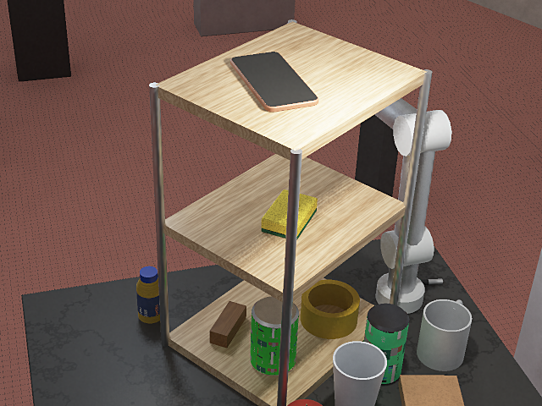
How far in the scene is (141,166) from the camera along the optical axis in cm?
327.3

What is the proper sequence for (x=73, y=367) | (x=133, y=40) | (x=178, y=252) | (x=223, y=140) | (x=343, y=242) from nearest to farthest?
(x=343, y=242) → (x=73, y=367) → (x=178, y=252) → (x=223, y=140) → (x=133, y=40)

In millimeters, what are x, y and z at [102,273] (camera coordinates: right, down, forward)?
(-508, 214, 2775)

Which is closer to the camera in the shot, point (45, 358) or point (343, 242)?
point (343, 242)

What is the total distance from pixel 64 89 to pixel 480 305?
6.344 feet

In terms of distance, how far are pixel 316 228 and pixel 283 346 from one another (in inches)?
7.61

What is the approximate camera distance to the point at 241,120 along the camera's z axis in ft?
3.909

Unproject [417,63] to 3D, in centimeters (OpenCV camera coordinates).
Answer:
(64.6, -61.6, 403.6)

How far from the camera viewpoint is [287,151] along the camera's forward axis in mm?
1145

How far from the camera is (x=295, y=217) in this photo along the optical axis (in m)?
1.185

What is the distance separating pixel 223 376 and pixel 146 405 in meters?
0.130

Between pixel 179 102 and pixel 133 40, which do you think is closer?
pixel 179 102

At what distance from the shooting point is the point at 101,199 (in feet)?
10.159

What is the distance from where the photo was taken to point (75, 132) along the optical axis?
11.320 ft

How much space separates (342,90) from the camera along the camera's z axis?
1268 millimetres

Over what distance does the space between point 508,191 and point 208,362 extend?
1.993m

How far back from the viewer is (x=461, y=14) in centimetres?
449.3

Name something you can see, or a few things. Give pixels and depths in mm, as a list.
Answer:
- bottle [148, 295]: 1545 mm
- block [228, 324]: 1520 mm
